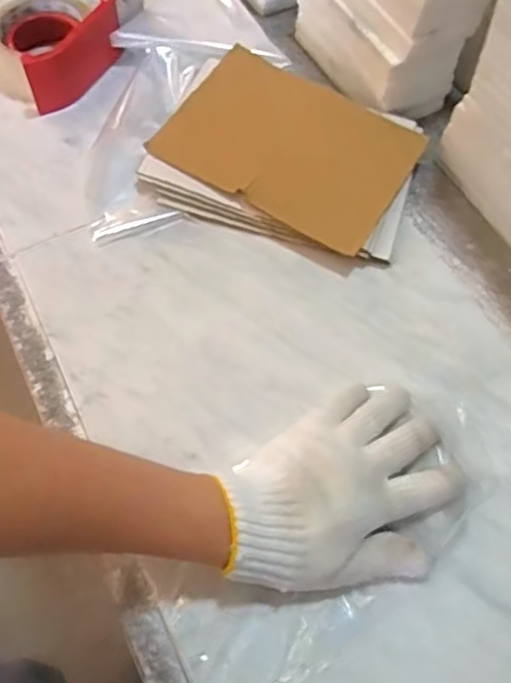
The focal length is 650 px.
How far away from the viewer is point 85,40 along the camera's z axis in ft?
1.851

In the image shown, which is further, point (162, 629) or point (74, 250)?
point (74, 250)

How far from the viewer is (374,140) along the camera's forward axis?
572 mm

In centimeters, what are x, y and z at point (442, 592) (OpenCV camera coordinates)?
(11.6, 15.5, 41.1)

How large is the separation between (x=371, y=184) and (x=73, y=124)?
272 millimetres

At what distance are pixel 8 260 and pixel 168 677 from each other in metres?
0.328

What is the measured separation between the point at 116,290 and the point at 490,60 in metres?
0.322

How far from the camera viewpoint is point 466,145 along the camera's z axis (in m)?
0.538

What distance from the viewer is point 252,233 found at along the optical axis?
0.525 m

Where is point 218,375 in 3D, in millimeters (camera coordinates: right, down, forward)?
(-27, 24, 470)

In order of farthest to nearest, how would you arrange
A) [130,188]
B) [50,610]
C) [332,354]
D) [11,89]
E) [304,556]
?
[50,610] → [11,89] → [130,188] → [332,354] → [304,556]

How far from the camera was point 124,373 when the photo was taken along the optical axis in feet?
1.534

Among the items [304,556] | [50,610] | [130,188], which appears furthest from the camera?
[50,610]

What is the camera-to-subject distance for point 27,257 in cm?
51.4

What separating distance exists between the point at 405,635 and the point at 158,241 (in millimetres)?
334

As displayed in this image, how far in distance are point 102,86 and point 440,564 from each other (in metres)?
0.494

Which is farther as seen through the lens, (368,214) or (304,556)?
(368,214)

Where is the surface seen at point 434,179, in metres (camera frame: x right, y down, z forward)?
(0.163, -0.148, 0.588)

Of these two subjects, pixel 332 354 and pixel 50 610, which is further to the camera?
pixel 50 610

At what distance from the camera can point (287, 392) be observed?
0.464 meters

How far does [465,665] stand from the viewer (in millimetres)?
395

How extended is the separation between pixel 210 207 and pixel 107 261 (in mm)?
95

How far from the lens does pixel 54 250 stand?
516 millimetres
